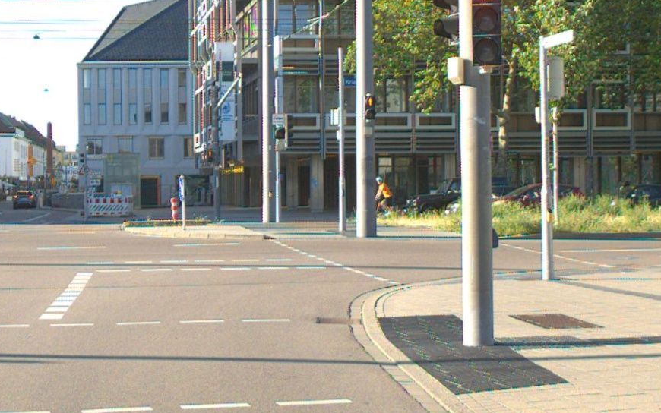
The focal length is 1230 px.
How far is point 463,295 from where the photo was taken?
16025 mm

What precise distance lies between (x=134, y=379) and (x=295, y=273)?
10.4 m

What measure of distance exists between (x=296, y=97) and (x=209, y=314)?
176ft

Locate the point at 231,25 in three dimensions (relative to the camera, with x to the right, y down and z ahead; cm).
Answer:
(-541, -945, 6662)

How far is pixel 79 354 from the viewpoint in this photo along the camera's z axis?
1059cm

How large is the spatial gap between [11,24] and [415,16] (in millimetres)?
30947

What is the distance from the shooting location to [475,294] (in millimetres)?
15937

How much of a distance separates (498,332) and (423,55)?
2013 inches

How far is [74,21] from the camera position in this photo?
1317 inches

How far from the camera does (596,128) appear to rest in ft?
231

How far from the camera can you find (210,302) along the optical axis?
15.0m

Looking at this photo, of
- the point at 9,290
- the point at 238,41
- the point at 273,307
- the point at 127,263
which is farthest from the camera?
the point at 238,41

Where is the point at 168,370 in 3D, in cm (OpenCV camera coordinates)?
(-130, 126, 982)

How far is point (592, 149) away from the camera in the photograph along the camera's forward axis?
69.2 m

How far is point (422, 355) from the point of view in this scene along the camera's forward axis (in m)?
11.0

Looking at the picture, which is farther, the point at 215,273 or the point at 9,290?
the point at 215,273

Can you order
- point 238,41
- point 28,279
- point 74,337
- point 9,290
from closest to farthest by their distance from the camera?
point 74,337 → point 9,290 → point 28,279 → point 238,41

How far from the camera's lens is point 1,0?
3573cm

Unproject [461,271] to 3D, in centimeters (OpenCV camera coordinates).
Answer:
(213, 101, 2043)

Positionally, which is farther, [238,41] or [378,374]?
[238,41]

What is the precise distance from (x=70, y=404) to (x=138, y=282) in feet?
32.8

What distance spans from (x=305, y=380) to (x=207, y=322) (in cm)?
380

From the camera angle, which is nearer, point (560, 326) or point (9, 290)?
point (560, 326)
